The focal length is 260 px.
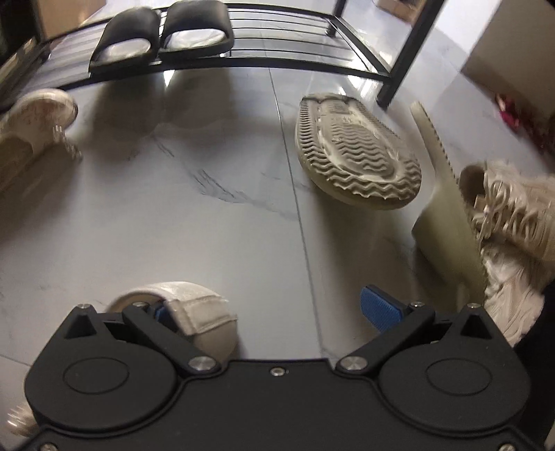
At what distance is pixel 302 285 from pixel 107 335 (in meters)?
0.19

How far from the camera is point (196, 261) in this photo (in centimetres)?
22.7

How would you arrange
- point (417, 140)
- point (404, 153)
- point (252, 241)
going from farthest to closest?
point (417, 140) > point (252, 241) > point (404, 153)

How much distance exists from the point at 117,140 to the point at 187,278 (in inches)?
8.03

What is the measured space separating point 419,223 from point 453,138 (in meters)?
0.34

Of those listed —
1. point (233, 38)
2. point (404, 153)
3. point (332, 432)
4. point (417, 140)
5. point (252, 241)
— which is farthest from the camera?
point (417, 140)

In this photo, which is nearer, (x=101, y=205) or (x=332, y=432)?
(x=332, y=432)

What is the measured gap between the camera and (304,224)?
264 mm

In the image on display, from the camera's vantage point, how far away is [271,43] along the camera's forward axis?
440 mm

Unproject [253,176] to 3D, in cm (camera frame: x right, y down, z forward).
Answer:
(-2.6, -5.4, 27.9)

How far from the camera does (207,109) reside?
1.039ft

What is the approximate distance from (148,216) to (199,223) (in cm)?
5.4

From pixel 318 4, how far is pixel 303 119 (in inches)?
35.09

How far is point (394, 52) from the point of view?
592 mm

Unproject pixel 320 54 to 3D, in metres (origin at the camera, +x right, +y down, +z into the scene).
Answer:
(0.091, -0.357, 0.452)

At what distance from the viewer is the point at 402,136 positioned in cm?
37.2

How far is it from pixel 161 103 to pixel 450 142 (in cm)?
51.6

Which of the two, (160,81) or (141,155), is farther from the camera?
(160,81)

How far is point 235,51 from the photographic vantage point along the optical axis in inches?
15.75

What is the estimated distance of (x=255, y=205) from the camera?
26.3cm

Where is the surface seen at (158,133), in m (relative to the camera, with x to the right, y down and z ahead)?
(-0.148, -0.115, 0.285)

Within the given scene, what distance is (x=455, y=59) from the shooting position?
0.69 meters

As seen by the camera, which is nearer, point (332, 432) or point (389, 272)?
point (332, 432)
